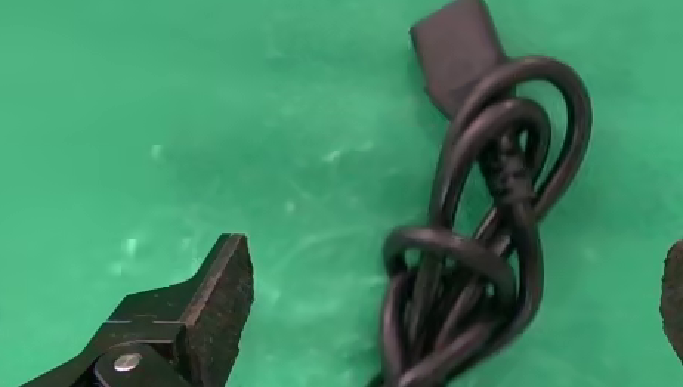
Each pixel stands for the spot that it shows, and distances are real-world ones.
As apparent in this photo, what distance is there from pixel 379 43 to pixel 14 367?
154mm

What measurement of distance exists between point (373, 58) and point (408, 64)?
0.036ft

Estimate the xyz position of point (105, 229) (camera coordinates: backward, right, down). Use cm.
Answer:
(-20.9, -7.2, 1.2)

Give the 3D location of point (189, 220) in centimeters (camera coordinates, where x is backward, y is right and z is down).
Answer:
(-20.5, -4.6, 0.9)

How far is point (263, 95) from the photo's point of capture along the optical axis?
0.660 feet

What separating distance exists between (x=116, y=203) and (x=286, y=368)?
0.074m

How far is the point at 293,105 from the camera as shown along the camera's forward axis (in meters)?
0.200

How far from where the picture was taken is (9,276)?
0.700ft

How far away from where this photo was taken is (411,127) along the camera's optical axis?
19.6 cm

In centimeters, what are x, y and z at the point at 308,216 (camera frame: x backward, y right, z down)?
(-20.1, -1.0, 0.7)

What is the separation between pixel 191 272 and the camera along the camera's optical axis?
0.674ft

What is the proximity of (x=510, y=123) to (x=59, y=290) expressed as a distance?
0.148 metres

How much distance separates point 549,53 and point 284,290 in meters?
0.108

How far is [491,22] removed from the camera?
0.180 metres

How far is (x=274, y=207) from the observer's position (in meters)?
0.202

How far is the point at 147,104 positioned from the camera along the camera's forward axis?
0.206m

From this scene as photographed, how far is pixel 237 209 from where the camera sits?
0.667 feet

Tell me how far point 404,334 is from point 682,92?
110 mm
